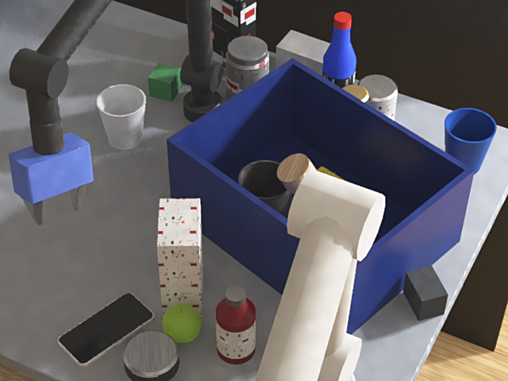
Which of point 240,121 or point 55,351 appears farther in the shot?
point 240,121

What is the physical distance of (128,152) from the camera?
2.026 m

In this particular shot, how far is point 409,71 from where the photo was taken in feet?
7.728

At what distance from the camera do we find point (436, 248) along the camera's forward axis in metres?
1.813

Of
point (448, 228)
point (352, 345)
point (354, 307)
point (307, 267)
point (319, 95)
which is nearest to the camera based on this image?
point (307, 267)

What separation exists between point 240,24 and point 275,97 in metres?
0.198

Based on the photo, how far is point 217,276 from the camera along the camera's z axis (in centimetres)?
181.9

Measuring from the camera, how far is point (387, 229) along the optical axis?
189.0 cm

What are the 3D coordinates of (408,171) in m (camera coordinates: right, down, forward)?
(0.261, -0.032, 1.862)

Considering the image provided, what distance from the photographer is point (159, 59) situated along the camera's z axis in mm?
2216

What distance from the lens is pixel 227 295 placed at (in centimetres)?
161.6

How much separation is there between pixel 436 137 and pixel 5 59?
0.869 metres

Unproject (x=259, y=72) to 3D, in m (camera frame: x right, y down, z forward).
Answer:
(0.011, -0.219, 2.041)

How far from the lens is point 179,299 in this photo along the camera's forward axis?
172.7 cm

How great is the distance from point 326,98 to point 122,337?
55.1cm

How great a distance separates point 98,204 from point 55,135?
370 mm
